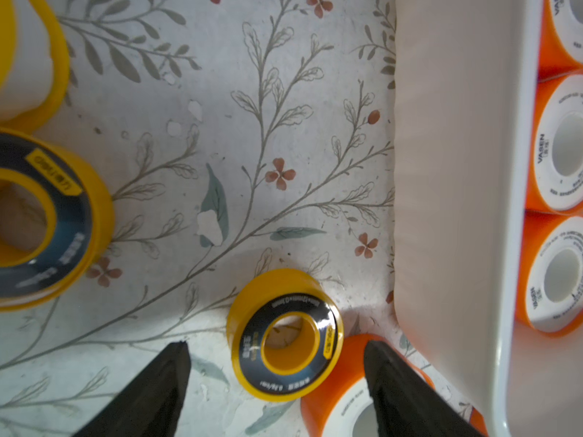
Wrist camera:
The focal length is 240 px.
Q1. Please say if the orange spool located at (563, 264) is on the left or right of the tool. Answer in a sentence.
A1. The answer is right.

Q2. How much does the wrist need to advance for the fingertips to be even with the orange spool located at (563, 264)? Roughly is fine. Tell me briefly.
A2. The orange spool located at (563, 264): 6 cm.

Q3. How much lateral travel brings the tool tip in line with the yellow black-faced spool located at (2, 278)? Roughly is fine. Tell me briefly.
A3. Estimate: 9 cm left.

Q4. Per the end effector's camera, does it need to go up or down to point at the yellow black-faced spool located at (2, 278)? Tell me briefly.
A4. Up.

